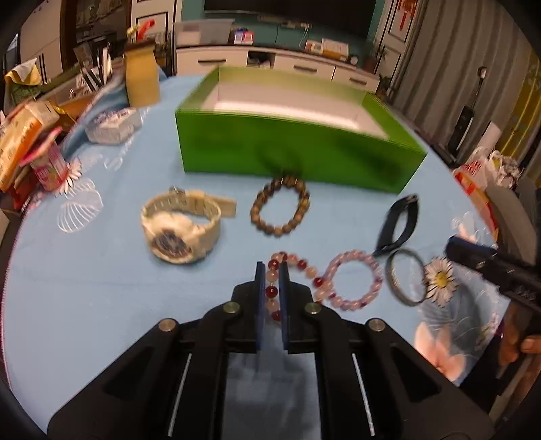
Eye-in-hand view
1. Is pixel column 174, row 155 more in the foreground than pixel column 384, row 65? Write 1 for yes and 0 for no.
1
2. Is pixel column 127, row 291 more in the foreground than pixel column 400, row 297? Write 1 for yes and 0 for no.
1
3. Is pixel column 280, row 388 more in the foreground than pixel column 244, row 40? Write 1 for yes and 0 for no.
1
